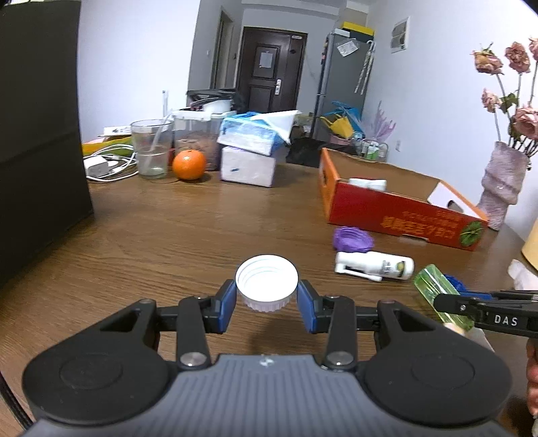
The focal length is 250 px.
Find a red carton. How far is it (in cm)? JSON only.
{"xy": [396, 210], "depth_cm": 35.1}
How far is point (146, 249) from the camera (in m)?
0.270
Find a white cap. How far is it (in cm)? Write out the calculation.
Location: (267, 281)
Edges: (241, 294), (296, 269)
Span in the image = √((296 - 241)² + (294 - 269)²) = 60 px
Actual span ≈ 3.8 cm
Distance = focal length · actual span / span in the image = 250 · 3.8 / 60 = 15.8 cm
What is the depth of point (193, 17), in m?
1.859
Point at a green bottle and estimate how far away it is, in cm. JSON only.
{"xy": [437, 288], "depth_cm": 21.9}
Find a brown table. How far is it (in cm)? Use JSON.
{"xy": [175, 235], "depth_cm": 30.3}
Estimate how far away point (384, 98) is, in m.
2.036
